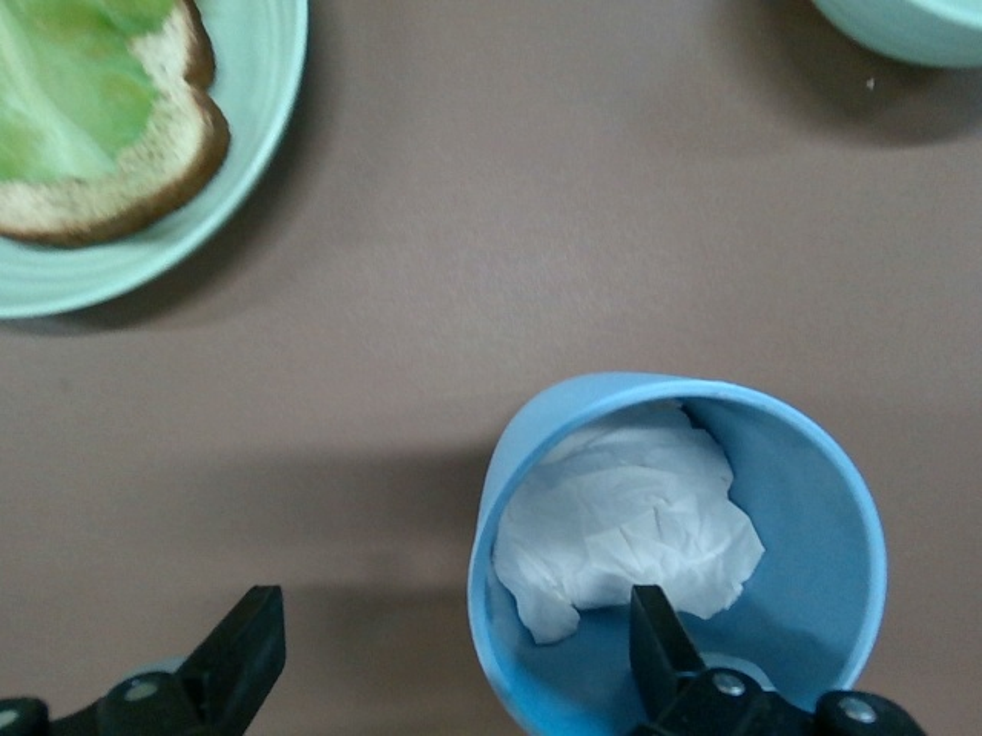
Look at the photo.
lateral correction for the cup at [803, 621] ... right
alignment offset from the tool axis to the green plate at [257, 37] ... 7.5 cm left, 17.7 cm up
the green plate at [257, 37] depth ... 20.9 cm
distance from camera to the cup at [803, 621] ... 14.8 cm
